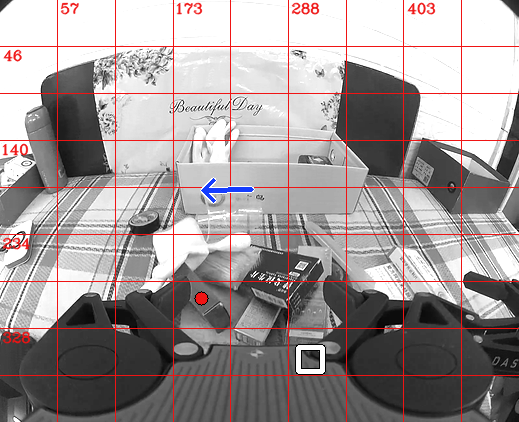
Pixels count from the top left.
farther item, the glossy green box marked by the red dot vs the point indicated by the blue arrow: point indicated by the blue arrow
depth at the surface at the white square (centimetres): 5.5
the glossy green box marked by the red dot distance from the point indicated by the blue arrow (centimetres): 17.9
